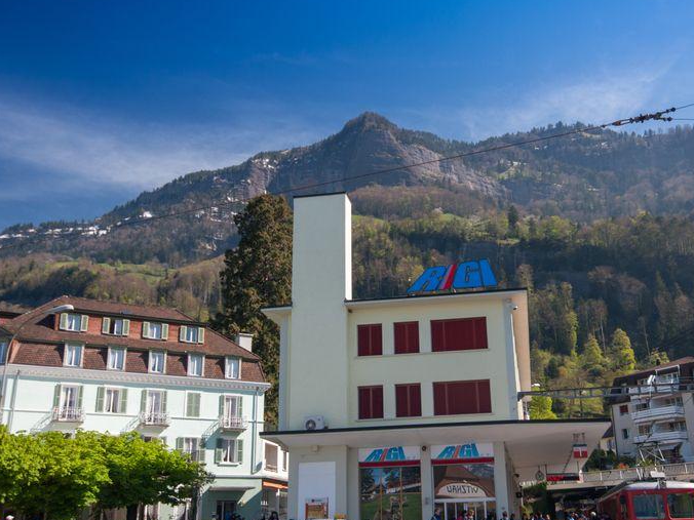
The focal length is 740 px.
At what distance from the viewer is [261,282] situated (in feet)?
219

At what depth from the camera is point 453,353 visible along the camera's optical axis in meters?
35.8

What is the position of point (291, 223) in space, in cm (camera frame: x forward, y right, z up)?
(7003, -523, 346)

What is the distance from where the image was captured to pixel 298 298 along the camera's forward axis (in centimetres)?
3801

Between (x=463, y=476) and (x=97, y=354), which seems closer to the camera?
(x=463, y=476)

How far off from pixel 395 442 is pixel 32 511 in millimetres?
15974

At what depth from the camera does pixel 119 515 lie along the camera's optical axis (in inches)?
1814

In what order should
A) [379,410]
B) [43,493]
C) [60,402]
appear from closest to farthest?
[43,493] < [379,410] < [60,402]

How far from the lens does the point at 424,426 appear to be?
107 feet

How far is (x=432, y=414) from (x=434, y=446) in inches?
62.0

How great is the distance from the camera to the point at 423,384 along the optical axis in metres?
35.7

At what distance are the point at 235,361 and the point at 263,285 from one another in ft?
38.0

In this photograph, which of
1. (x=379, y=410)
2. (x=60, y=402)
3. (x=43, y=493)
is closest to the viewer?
(x=43, y=493)

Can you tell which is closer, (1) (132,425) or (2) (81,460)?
(2) (81,460)

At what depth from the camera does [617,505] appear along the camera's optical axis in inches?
1149

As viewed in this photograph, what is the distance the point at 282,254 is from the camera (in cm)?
6730

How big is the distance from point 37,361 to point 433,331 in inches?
1110

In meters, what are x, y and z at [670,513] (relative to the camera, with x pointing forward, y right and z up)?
(26.74, 12.18, -9.55)

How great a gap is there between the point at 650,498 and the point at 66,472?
75.7 feet

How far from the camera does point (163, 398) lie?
53.0 meters

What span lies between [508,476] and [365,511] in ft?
29.4

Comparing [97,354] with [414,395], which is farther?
[97,354]

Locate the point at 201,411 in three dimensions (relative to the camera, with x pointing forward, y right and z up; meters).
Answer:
(53.87, -10.49, -11.04)
